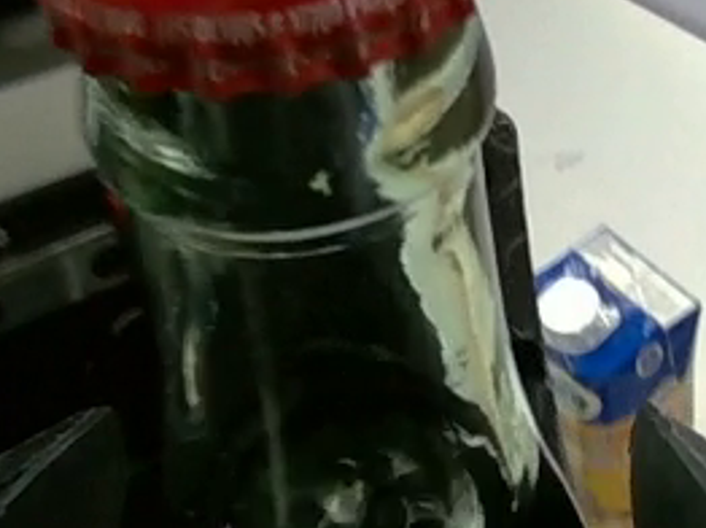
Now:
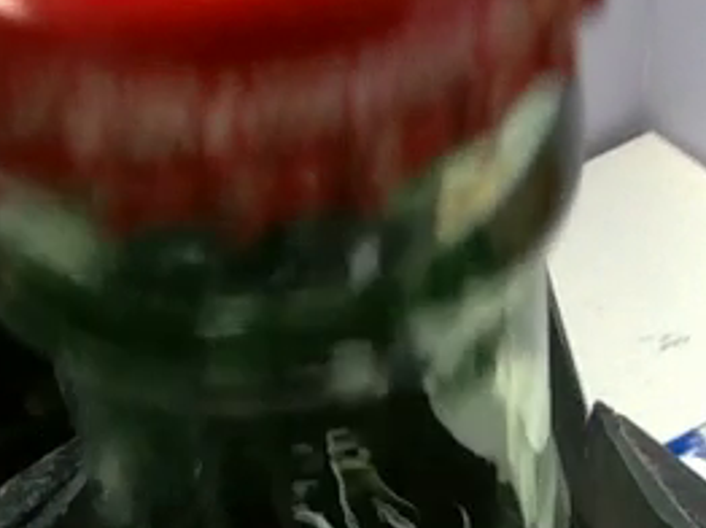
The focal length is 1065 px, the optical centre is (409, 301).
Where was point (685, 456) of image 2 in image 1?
[561, 277]
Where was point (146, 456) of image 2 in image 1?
on the gripper
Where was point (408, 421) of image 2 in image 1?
moved
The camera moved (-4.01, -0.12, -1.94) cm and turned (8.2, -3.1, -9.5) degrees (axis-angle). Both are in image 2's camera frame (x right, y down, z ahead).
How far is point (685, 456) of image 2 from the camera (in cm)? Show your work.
Same point in image 1: (561, 277)
Lens distortion: small
With the camera's turn undone = (561, 277) rotated by (-8.2, 3.1, 9.5) degrees = (611, 461)
Disparity in x = 611 - 685 = -74 px
Pixels from centre = 611 - 409 = 202 px
Depth = (focal length · move right - pixels from centre · move ahead) / disparity = (1065 · (-4.01) - 202 · (-1.94)) / (-74) = (-4270.65 - (-391.88)) / (-74) = -3878.77 / (-74) = 52.4 cm
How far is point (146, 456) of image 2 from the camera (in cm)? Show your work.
Same point in image 1: it moves with the camera, so can't triangulate
Depth ≈ 9.8 cm
